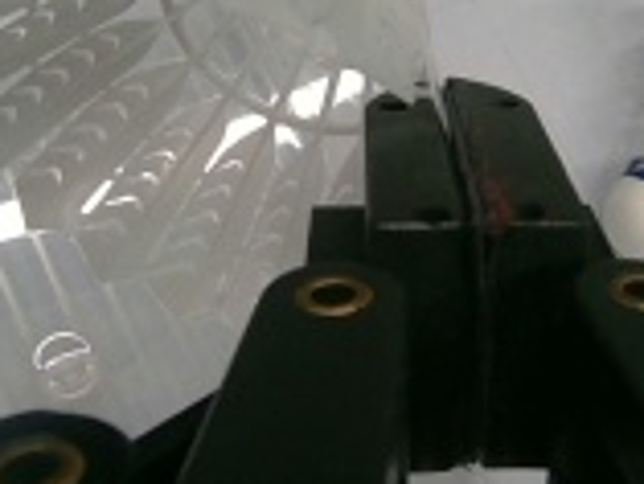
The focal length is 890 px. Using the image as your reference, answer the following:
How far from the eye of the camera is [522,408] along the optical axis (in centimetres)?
8.8

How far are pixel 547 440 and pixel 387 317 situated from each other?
0.024m

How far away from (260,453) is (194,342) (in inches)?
6.13

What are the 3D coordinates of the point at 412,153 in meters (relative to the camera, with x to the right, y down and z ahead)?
(0.011, -0.010, 0.102)

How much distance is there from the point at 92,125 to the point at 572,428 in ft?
0.303

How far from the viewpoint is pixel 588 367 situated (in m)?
0.075

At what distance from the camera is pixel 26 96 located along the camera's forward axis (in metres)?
0.142

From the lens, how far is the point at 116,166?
145mm

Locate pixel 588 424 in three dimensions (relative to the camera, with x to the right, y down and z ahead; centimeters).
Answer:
(2.3, 1.6, 7.7)

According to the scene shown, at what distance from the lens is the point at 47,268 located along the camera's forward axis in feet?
0.710

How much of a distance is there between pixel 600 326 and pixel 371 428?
0.023m

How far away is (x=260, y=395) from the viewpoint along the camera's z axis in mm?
68

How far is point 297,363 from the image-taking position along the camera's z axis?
2.80 inches

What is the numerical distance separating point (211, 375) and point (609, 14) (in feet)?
0.521

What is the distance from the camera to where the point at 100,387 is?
0.689 ft

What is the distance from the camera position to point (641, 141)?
0.822 ft

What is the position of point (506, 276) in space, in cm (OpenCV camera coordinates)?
(1.8, 0.3, 8.5)
